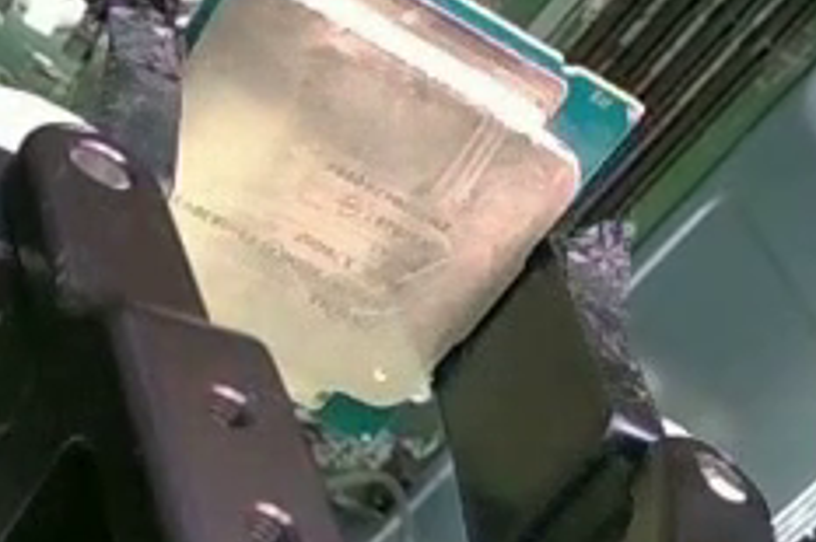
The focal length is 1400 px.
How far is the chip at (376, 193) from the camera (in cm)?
15.0
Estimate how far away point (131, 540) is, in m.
0.077
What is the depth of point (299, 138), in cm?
14.1
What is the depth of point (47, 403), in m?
0.092
